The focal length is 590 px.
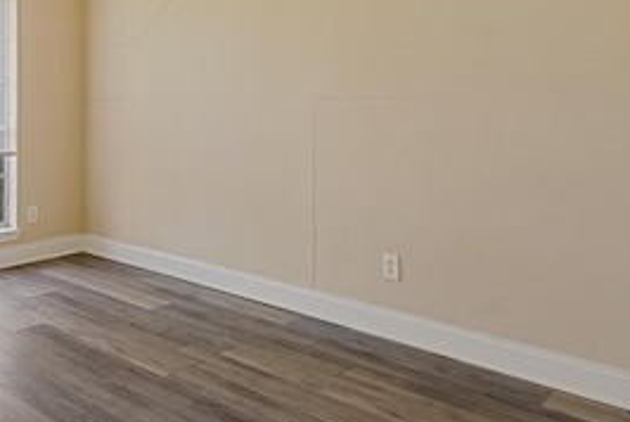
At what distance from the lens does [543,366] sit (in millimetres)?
3161

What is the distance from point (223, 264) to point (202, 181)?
1.94ft

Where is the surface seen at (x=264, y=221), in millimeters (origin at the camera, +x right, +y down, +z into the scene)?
(-368, 50, 3949)

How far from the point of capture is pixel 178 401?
2692mm

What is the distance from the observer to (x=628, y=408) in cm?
299

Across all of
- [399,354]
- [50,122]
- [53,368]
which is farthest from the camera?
[50,122]

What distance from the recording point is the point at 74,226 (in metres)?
4.95

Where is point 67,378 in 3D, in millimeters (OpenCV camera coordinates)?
(-1181, 777, 2779)

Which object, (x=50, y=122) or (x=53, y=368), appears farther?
(x=50, y=122)

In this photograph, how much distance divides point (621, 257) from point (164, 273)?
9.46 ft

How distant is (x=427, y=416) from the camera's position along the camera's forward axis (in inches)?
110

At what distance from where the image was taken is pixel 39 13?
433cm

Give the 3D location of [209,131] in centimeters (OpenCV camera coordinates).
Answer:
(-76, -57, 410)

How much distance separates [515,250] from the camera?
314 centimetres

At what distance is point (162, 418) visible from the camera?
2547mm

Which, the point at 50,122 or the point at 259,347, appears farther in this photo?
the point at 50,122

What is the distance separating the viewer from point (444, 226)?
3.31 metres

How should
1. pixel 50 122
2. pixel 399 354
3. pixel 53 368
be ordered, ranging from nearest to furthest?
1. pixel 53 368
2. pixel 399 354
3. pixel 50 122

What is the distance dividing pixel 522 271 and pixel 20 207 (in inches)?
140

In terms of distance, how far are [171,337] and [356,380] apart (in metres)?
1.01

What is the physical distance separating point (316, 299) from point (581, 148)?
1674 mm

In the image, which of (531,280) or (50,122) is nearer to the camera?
(531,280)

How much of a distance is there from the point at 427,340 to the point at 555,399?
2.03ft
